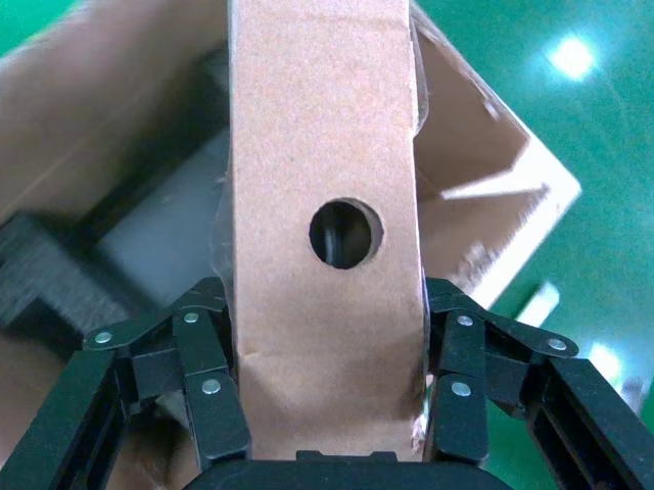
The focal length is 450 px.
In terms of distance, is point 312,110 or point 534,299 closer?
point 312,110

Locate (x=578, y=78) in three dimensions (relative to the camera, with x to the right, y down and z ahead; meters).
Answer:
(0.330, -0.220, 0.607)

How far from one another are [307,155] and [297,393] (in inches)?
2.39

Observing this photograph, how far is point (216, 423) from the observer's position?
81mm

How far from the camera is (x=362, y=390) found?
11.5cm

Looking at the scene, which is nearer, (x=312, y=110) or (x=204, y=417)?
(x=204, y=417)

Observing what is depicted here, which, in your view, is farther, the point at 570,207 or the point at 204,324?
the point at 570,207

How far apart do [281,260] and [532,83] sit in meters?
0.594

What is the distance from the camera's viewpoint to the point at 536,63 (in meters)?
0.593

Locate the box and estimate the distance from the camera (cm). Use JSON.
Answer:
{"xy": [323, 142], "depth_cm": 11.6}

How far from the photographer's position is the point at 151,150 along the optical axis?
0.461m

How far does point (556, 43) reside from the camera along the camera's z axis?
0.598 meters

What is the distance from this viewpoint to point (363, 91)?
11.9 cm

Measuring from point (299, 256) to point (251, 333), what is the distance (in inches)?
0.89

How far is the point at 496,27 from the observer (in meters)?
0.580

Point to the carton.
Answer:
(486,154)

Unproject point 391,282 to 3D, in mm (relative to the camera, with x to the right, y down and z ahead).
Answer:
(17, 10, 118)

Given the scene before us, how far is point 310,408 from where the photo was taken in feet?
0.369

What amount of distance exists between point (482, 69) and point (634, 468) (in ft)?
1.902
